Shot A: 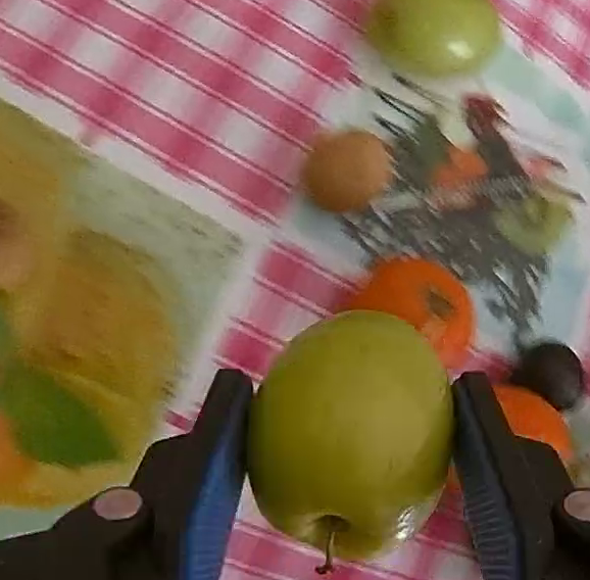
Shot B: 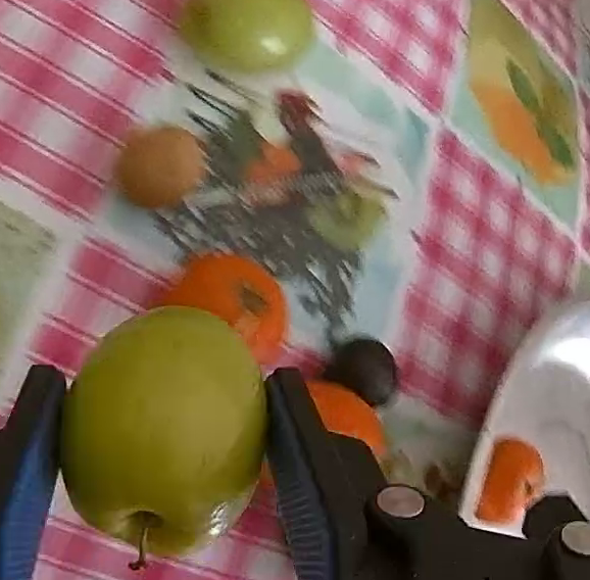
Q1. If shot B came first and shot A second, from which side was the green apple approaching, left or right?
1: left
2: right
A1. 1: left

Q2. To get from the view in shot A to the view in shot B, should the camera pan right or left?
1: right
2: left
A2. 1: right

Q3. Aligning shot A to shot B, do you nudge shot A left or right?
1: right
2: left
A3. 2: left

